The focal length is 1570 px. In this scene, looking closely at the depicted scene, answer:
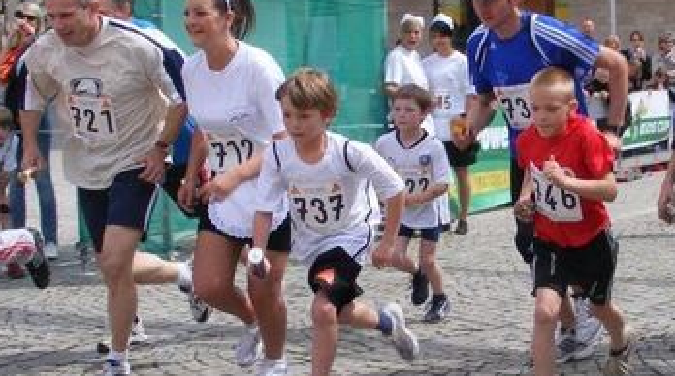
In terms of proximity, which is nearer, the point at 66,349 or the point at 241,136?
the point at 241,136

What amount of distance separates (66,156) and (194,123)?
69 centimetres

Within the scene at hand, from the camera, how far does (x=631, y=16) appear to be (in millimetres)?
32522

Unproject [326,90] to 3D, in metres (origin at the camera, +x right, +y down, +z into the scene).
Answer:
(-0.04, -0.40, 6.45)

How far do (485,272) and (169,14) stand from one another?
314 centimetres

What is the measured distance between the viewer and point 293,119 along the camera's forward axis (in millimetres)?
6426

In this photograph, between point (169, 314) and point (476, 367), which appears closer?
point (476, 367)

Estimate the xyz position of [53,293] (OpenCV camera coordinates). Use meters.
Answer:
(-1.89, 0.71, 10.64)

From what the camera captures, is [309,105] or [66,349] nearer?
[309,105]

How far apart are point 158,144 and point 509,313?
2917 mm

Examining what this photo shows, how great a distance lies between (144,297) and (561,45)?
3.87 m

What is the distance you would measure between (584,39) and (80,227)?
236 inches

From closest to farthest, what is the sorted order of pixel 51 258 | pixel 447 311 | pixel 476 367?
1. pixel 476 367
2. pixel 447 311
3. pixel 51 258

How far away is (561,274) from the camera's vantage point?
6483 mm

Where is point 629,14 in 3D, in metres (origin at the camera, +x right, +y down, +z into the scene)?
(6.10, -3.63, 32.52)

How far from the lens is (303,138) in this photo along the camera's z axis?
6.54m

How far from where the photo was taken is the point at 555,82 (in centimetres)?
640

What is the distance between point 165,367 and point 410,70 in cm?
664

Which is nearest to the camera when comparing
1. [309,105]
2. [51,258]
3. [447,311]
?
[309,105]

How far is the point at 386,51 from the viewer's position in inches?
567

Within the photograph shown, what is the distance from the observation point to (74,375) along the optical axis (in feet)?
25.4

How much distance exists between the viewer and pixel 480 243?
13071 millimetres

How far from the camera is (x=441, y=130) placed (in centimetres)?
1441
